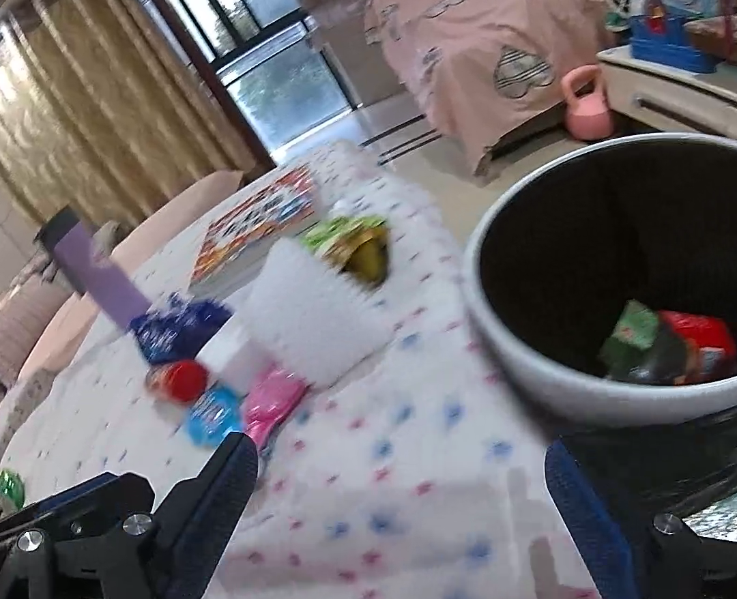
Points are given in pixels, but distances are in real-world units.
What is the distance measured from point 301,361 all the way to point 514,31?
1353 millimetres

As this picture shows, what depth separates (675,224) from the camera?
0.758 feet

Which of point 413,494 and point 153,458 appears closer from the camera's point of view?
point 413,494

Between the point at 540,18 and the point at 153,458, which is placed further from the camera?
the point at 540,18

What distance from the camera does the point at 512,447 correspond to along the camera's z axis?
0.509 ft

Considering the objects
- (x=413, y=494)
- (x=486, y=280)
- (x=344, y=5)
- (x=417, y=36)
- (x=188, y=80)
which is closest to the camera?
(x=413, y=494)

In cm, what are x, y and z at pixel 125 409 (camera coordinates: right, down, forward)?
(-24.8, 10.7, 36.6)

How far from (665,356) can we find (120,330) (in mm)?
644

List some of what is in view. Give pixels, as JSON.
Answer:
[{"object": "round bin", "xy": [533, 347]}]

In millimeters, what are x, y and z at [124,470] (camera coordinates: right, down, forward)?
(-209, 139, 291)

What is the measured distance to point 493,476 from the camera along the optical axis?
15.1cm

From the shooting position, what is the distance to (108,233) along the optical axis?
216.8 cm

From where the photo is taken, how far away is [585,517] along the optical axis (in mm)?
76

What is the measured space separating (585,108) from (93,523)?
5.018 feet

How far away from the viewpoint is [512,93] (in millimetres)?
1213

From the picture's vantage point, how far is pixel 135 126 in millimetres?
1991

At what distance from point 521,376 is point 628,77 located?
122.6 cm

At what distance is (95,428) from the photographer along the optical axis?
1.232 feet
